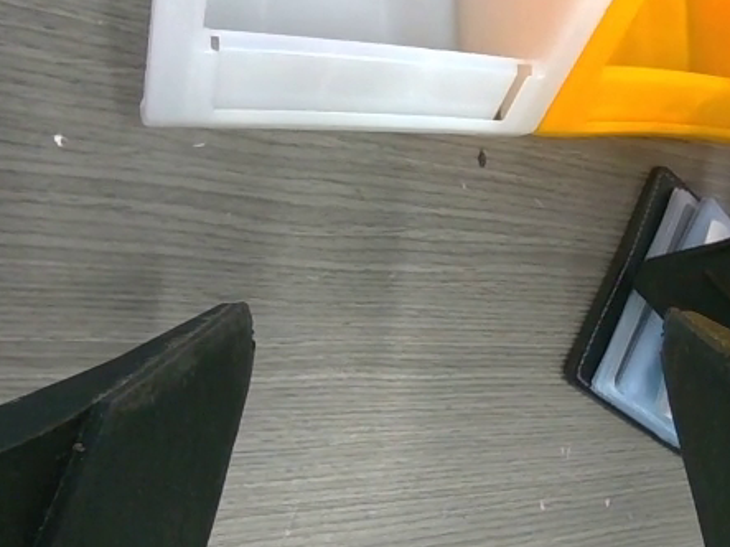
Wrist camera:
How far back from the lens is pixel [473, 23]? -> Approx. 239 mm.
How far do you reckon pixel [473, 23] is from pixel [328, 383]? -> Approx. 131 mm.
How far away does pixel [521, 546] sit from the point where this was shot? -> Approx. 271 mm.
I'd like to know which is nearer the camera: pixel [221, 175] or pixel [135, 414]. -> Pixel [135, 414].
